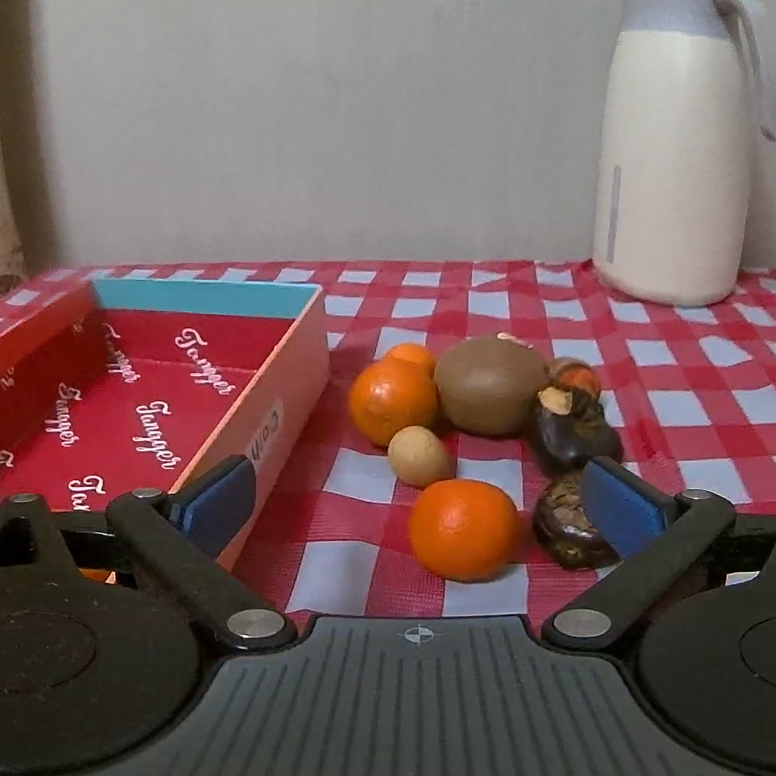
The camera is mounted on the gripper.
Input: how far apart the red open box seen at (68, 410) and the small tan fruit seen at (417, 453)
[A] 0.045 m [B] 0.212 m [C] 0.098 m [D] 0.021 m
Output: B
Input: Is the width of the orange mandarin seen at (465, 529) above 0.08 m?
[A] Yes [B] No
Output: B
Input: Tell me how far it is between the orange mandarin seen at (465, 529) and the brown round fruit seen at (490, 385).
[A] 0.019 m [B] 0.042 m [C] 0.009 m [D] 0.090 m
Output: D
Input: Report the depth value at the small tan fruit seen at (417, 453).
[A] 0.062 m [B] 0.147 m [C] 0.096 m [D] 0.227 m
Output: D
